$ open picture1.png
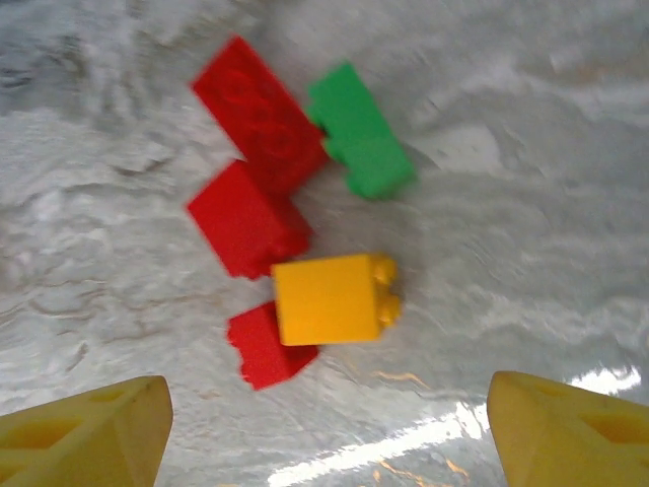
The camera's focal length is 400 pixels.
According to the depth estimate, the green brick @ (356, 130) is 14.3cm from the camera.
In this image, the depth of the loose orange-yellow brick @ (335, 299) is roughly 14.7cm.
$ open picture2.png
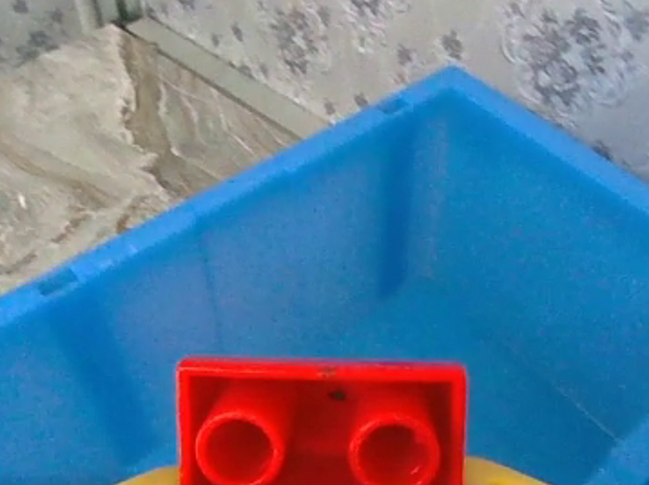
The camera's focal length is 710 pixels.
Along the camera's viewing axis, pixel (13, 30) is 52.9cm out.
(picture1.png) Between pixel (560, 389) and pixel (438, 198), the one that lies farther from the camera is pixel (438, 198).
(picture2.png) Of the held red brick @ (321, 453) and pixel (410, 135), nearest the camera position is the held red brick @ (321, 453).
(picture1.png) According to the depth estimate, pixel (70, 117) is 22.9cm from the camera.
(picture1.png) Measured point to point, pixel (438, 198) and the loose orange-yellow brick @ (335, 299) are 6.2cm apart.
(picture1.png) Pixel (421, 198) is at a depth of 16.7cm.
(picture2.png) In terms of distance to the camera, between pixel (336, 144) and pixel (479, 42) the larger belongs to pixel (479, 42).
